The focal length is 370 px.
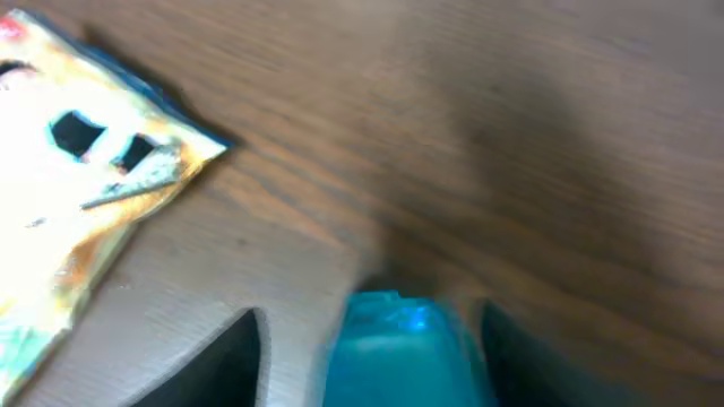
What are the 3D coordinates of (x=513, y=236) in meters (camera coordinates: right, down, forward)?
(0.089, 0.020, 0.212)

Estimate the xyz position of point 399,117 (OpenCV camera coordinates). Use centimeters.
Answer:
(2.5, -5.3, 22.7)

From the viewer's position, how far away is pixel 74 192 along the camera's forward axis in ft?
0.555

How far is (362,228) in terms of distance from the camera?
0.210m

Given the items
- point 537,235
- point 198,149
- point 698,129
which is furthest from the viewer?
point 698,129

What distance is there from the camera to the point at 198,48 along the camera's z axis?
233mm

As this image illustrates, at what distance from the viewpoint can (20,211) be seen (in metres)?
0.164

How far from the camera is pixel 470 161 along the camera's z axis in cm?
22.3

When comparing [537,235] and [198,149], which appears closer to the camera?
[198,149]

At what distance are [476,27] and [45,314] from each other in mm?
292

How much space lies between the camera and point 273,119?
0.733 feet

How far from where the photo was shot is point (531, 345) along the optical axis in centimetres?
7.3

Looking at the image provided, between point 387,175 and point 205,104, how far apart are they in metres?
0.120

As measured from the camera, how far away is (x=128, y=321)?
19.2cm

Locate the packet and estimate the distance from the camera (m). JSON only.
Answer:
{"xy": [78, 193], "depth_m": 0.169}

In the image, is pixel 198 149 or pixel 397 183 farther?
pixel 397 183

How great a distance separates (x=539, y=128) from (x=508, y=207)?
0.057 meters

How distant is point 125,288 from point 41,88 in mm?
108
